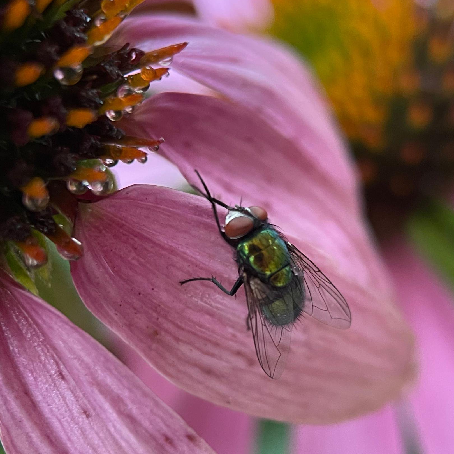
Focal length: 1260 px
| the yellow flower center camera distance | 12.5 centimeters |
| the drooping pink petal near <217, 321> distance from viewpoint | 8.4 centimeters |
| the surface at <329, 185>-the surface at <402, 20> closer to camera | the surface at <329, 185> |
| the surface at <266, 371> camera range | 8.2 centimeters |
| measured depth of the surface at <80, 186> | 8.4 centimeters |
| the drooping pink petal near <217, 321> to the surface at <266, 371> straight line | 0.5 centimeters |
